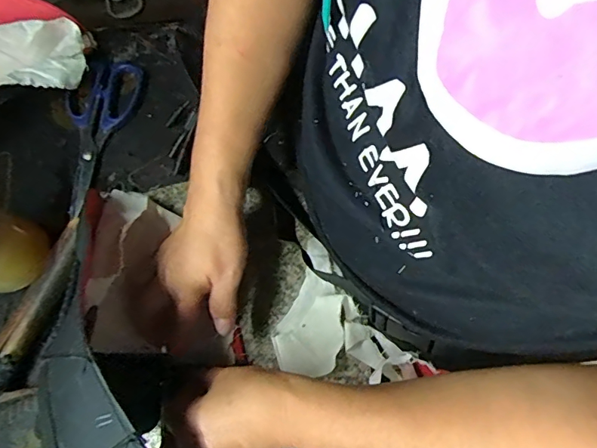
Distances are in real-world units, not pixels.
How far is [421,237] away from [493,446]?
12.0 centimetres

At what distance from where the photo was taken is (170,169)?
492 millimetres

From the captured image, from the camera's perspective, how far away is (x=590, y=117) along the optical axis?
0.447 ft

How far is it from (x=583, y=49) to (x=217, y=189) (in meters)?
0.259

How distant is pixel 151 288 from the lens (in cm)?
39.2

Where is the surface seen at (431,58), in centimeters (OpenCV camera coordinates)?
(5.6, -7.0, 19.2)

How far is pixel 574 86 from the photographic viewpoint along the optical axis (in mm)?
140

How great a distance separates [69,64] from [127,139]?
9.0 centimetres

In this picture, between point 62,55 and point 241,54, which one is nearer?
point 241,54

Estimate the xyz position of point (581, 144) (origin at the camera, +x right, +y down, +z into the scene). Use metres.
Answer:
(0.088, -0.025, 0.137)

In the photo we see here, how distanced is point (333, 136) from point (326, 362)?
0.673 ft

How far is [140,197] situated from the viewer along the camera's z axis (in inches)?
17.27

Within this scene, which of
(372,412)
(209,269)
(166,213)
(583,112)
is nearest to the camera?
(583,112)

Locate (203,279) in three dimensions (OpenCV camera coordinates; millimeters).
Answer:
(-72, 43, 365)

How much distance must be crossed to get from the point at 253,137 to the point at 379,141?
11.9 cm

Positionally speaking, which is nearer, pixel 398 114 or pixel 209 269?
pixel 398 114

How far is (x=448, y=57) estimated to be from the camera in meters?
0.184

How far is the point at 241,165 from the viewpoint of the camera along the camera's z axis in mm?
352

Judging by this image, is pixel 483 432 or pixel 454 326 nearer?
pixel 483 432

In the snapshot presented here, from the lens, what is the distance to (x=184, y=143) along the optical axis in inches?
19.11

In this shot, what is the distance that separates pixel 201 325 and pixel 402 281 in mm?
198

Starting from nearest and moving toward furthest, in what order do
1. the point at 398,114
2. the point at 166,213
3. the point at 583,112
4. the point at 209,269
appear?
the point at 583,112
the point at 398,114
the point at 209,269
the point at 166,213

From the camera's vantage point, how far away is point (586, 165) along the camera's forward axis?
0.132m
